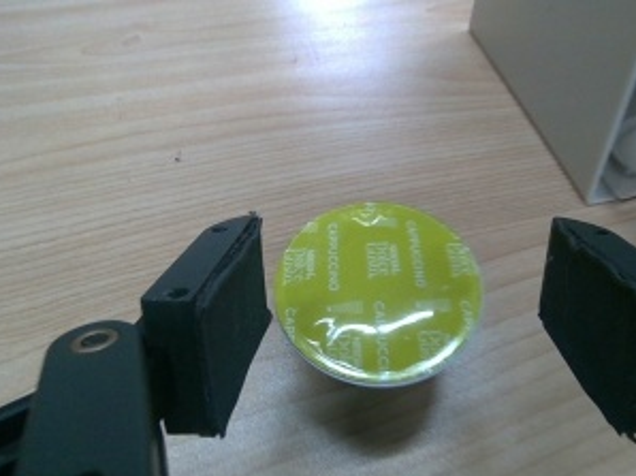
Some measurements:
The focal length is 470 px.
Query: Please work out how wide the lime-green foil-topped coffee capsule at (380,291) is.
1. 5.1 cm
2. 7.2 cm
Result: 1
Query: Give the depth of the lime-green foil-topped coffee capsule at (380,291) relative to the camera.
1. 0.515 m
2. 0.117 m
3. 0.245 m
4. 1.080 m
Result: 2
